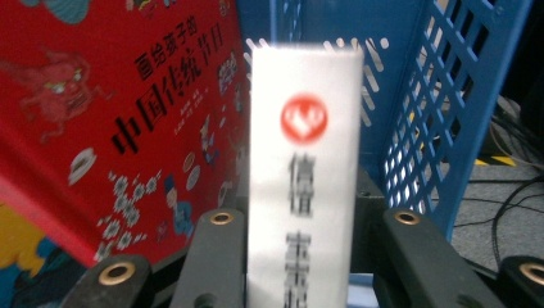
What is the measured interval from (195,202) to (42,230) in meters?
0.084

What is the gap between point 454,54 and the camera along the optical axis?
13.9cm

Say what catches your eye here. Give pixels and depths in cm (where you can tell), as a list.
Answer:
- red picture book (96,128): 9.7 cm
- white-spined book (302,159)

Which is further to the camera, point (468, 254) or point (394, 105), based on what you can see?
point (468, 254)

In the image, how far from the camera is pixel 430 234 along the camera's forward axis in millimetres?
65

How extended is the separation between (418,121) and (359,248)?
13.5 cm

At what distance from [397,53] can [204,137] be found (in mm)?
158

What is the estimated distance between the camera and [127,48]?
0.351 feet

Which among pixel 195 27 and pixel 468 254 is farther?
pixel 468 254

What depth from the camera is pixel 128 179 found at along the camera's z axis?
0.115 metres

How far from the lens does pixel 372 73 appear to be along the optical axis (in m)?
0.228

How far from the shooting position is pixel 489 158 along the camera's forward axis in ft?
3.781

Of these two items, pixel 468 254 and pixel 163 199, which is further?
pixel 468 254

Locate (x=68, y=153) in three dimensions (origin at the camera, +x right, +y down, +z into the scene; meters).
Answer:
(-0.065, 0.000, 0.088)

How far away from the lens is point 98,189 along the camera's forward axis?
10.1cm

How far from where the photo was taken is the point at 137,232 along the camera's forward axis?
0.407 feet

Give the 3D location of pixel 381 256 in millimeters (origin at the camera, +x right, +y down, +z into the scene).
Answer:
(29, 27, 73)

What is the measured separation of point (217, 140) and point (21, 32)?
126 millimetres
